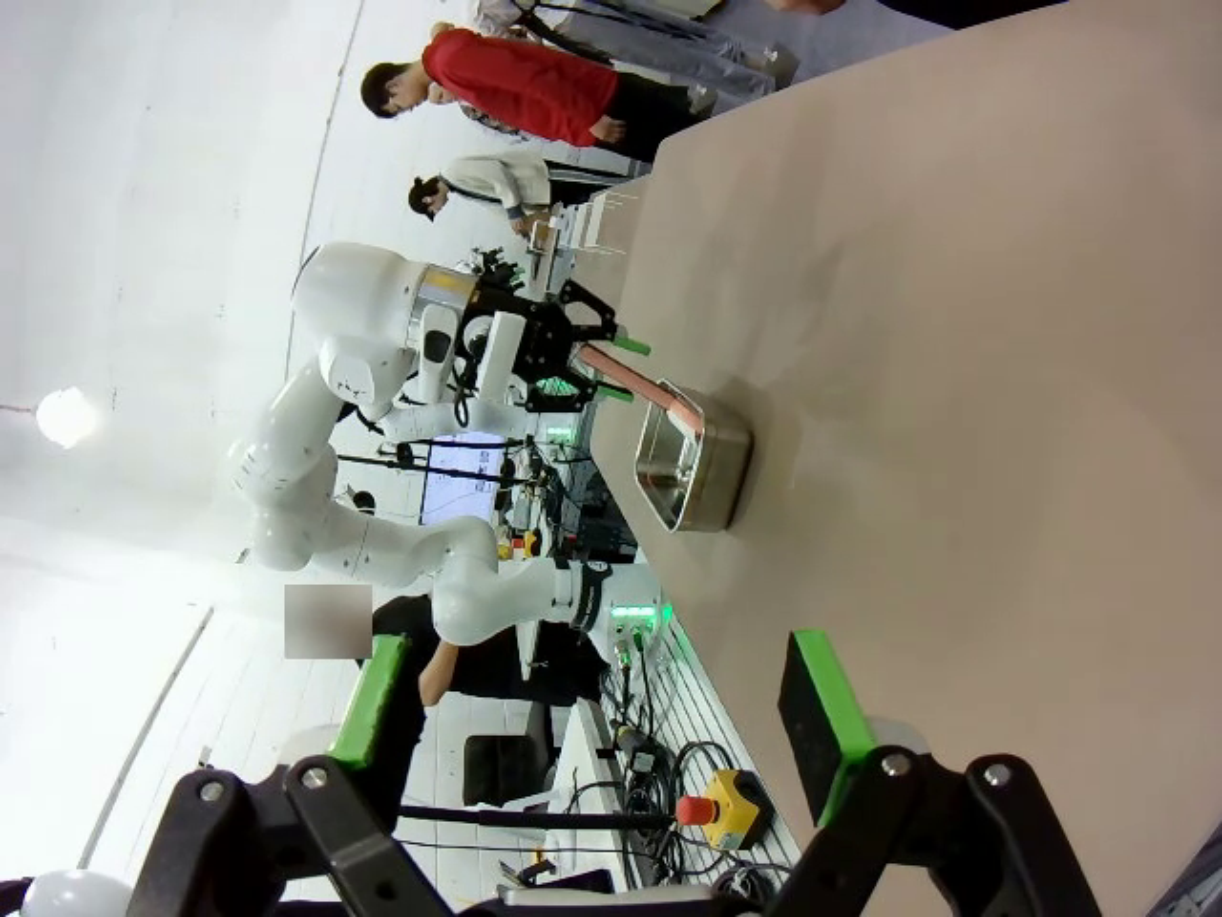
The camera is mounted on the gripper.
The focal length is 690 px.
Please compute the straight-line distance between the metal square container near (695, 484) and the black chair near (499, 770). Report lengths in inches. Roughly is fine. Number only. 109
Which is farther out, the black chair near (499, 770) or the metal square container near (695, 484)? black chair
